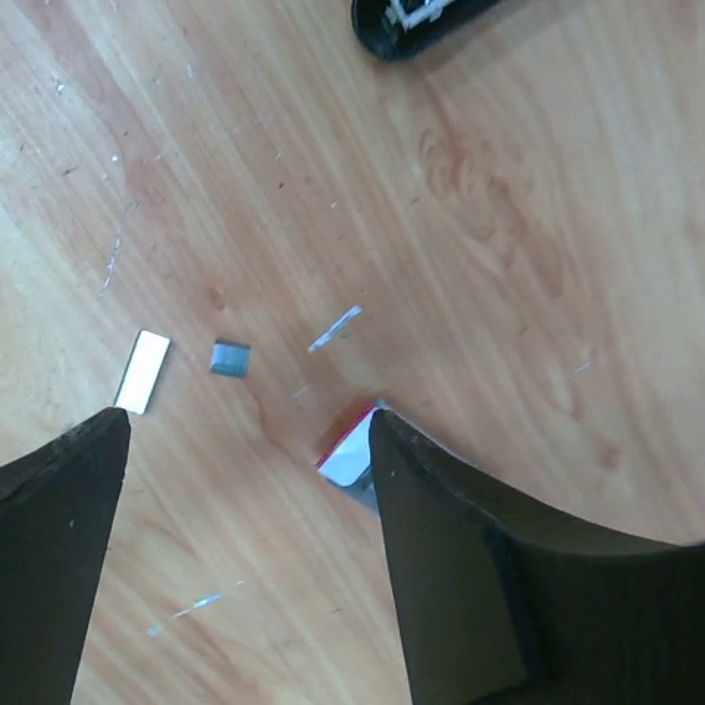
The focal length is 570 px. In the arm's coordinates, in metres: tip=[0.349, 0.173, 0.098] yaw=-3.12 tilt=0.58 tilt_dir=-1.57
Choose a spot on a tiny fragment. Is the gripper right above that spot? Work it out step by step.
Tiny fragment: pixel (232, 356)
Spot straight below the gripper: (252, 338)
Error right in the picture ≈ -0.008 m
Error up in the picture ≈ -0.007 m
Picture right, in the arm's axes = (cos(yaw), sin(yaw)) = (cos(-3.12), sin(-3.12)) = (-1.000, -0.022)
Picture up, in the arm's axes = (-sin(yaw), cos(yaw)) = (0.022, -1.000)
Move = error right × picture right + error up × picture up = -0.008 × (-1.000, -0.022) + (-0.007) × (0.022, -1.000) = (0.008, 0.007) m
Target = tip + move = (0.349, 0.173) + (0.008, 0.007) = (0.357, 0.180) m
Distance to move = √(0.008² + 0.007²) = 0.011 m
Lined up (within 0.02 m)? 0.011 < 0.02, so yes
